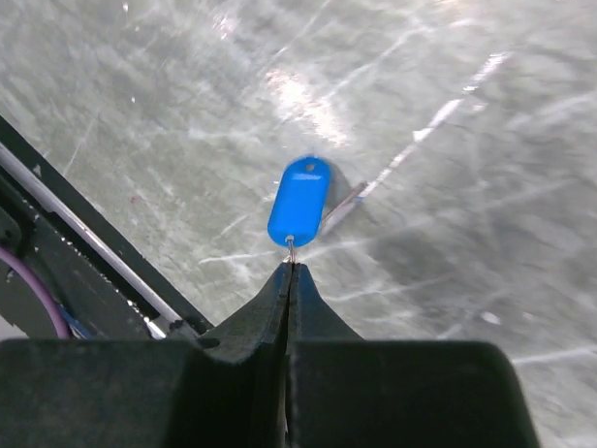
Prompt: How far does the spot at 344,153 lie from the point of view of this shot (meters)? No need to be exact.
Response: 0.18 meters

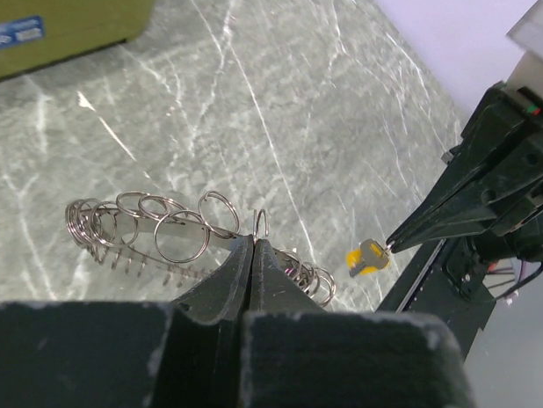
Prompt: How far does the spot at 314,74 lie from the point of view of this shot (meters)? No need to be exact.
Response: 0.55 meters

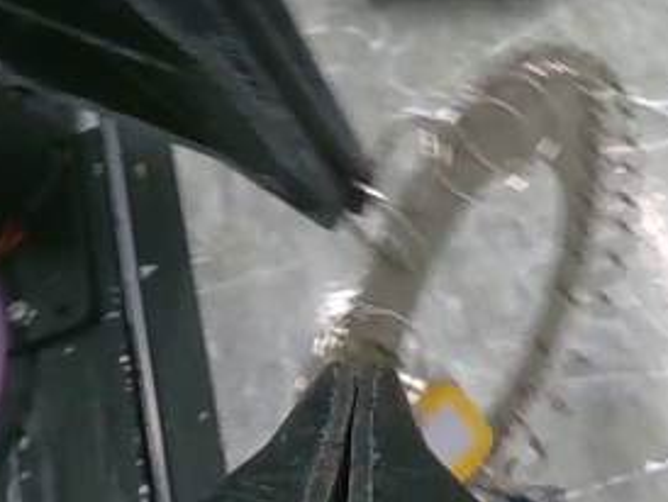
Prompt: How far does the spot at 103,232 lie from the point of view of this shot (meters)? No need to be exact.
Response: 0.50 meters

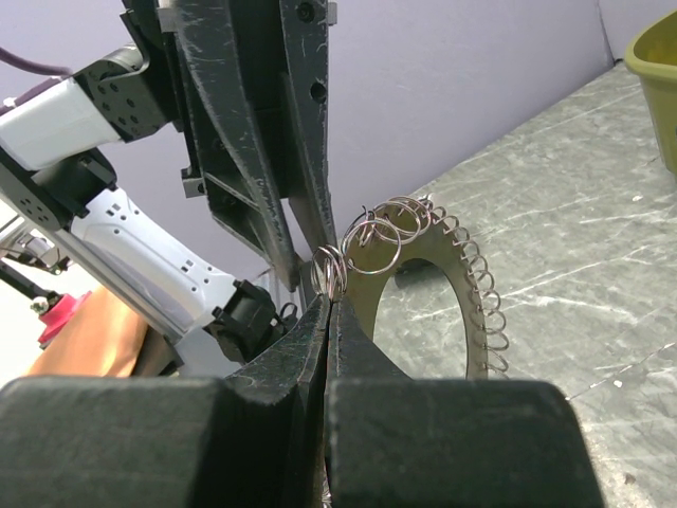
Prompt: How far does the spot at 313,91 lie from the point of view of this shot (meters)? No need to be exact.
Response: 0.18 meters

